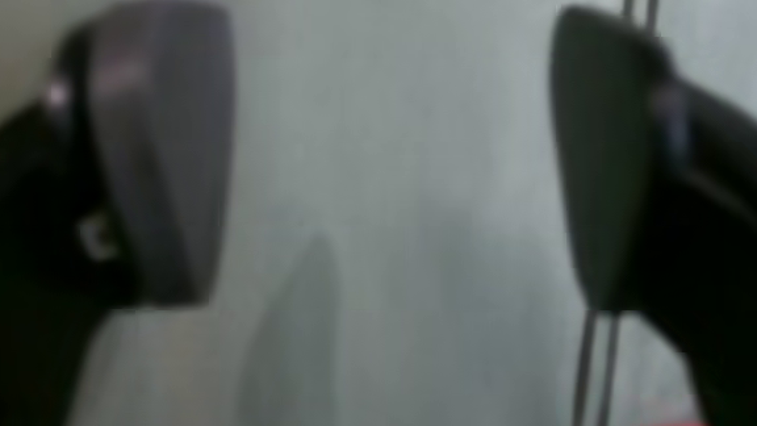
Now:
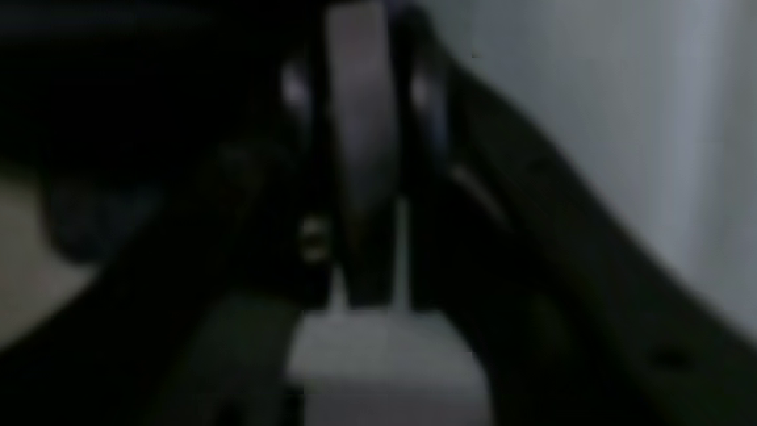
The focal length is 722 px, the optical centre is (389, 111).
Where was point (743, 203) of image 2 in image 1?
out of view
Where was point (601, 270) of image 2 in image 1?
on the gripper
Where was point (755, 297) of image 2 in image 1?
out of view
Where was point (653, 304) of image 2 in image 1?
on the gripper
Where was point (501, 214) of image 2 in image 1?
on the gripper
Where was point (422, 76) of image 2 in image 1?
on the gripper
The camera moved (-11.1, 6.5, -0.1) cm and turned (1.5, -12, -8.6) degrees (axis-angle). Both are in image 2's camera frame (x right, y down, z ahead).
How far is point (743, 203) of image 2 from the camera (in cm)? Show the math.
In image 1: out of view, so can't triangulate
Depth ≈ 19.0 cm
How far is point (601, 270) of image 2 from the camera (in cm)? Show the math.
In image 1: it moves with the camera, so can't triangulate
Depth ≈ 6.7 cm
